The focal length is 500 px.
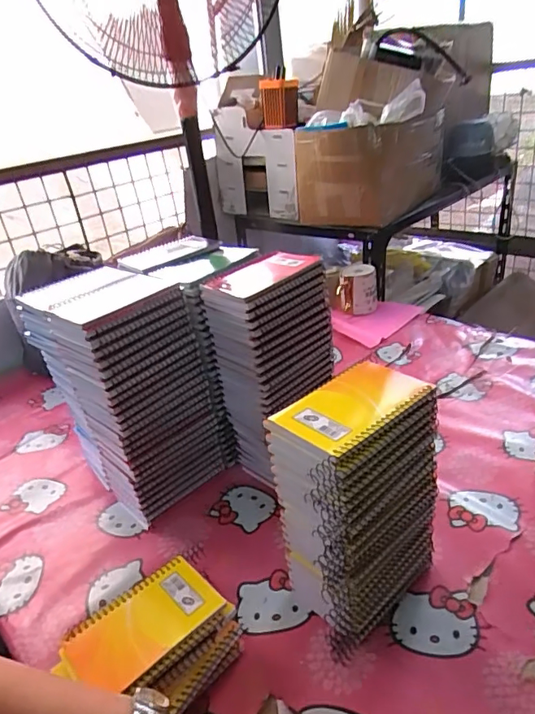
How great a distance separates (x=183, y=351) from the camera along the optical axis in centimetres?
60.7

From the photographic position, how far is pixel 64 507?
27.42 inches

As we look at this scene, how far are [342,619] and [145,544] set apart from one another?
0.280 m

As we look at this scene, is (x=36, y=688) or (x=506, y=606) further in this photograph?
(x=506, y=606)

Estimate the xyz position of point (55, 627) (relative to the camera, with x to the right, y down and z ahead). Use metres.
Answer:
(-0.225, 0.287, 0.531)

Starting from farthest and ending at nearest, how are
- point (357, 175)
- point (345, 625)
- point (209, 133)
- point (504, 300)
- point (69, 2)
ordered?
point (504, 300) → point (209, 133) → point (357, 175) → point (69, 2) → point (345, 625)

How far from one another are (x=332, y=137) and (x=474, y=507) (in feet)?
2.603

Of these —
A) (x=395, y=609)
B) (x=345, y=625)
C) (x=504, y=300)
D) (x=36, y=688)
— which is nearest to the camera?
(x=36, y=688)

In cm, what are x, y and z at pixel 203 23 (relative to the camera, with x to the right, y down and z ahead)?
(-26.2, -136.8, 205.2)

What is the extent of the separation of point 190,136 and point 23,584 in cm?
90.4

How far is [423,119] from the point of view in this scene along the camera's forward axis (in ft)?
3.627

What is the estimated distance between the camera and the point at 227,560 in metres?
0.571

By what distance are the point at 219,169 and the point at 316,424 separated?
1.148 meters

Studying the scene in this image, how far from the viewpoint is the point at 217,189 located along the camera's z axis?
142.0 centimetres

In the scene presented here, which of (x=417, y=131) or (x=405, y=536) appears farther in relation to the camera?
(x=417, y=131)

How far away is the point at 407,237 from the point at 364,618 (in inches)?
64.63

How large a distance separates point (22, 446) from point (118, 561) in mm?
338

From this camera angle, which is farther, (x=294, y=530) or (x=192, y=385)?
(x=192, y=385)

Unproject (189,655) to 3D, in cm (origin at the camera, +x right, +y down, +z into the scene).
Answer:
(-7.0, 26.7, 44.8)

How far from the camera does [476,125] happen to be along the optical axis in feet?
4.686

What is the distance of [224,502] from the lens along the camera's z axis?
0.664 metres

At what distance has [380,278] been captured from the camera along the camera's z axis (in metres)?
1.147

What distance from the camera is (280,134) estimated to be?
46.86 inches
